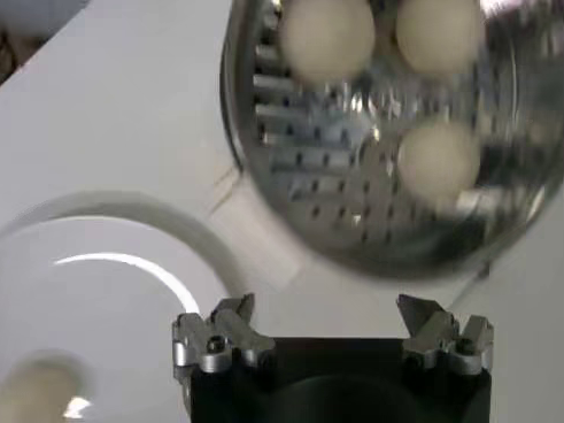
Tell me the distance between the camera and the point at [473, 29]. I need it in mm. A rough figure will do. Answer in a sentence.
Along the camera's viewing axis, the point at [473, 29] is 306 millimetres out.

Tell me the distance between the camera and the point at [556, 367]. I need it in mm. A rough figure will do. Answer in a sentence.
Along the camera's viewing axis, the point at [556, 367] is 459 millimetres out.

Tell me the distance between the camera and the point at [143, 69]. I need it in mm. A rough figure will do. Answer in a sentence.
Along the camera's viewing axis, the point at [143, 69] is 426 millimetres out.

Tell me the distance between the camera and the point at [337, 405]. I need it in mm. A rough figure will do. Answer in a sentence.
Along the camera's viewing axis, the point at [337, 405] is 127 millimetres out.

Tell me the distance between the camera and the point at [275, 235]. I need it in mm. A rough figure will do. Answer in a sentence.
Along the camera's viewing axis, the point at [275, 235] is 481 millimetres out.

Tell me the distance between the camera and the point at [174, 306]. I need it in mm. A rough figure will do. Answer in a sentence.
Along the camera's viewing axis, the point at [174, 306] is 467 millimetres out.

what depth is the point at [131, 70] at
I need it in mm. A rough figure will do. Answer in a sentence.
The point at [131, 70] lies at roughly 424 millimetres from the camera.

